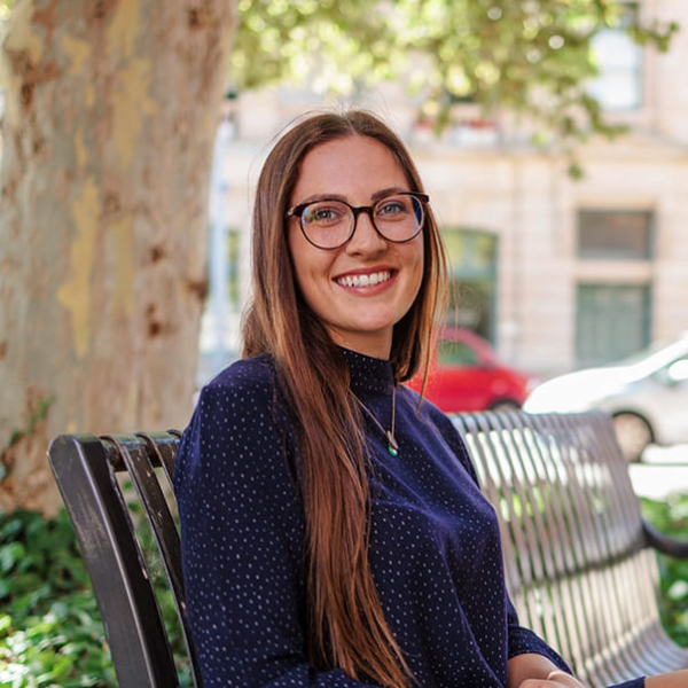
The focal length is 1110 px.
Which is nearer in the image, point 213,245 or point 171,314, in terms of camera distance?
point 171,314

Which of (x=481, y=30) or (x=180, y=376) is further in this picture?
(x=481, y=30)

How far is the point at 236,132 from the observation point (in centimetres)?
2403

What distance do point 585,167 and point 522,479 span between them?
21.2 m

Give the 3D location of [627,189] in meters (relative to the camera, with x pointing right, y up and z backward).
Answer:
(6.14, 3.34, -24.14)

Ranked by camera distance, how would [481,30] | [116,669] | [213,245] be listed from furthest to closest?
[213,245], [481,30], [116,669]

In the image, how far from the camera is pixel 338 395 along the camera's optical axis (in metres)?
2.05

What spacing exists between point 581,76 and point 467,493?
914cm

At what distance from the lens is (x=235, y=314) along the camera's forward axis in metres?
24.2

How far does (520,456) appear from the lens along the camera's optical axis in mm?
3609

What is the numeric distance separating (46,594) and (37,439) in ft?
3.24

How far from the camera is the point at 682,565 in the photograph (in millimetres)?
5750

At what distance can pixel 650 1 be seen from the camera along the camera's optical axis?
2395 cm

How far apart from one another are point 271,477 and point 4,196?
10.9 feet

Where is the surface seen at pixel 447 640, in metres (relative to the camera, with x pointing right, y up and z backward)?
(0.18, -0.53, -1.98)

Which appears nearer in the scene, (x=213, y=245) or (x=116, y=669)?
(x=116, y=669)

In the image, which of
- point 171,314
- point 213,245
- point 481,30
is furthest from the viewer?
point 213,245

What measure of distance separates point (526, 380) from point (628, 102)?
443 inches

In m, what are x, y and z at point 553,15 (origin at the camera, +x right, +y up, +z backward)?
(1.84, 2.88, -9.78)

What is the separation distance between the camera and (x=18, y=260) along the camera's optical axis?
462 cm

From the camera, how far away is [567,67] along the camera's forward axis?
9.85 meters

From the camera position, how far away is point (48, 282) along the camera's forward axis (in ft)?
15.1

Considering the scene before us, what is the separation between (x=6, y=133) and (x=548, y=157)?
2008 cm
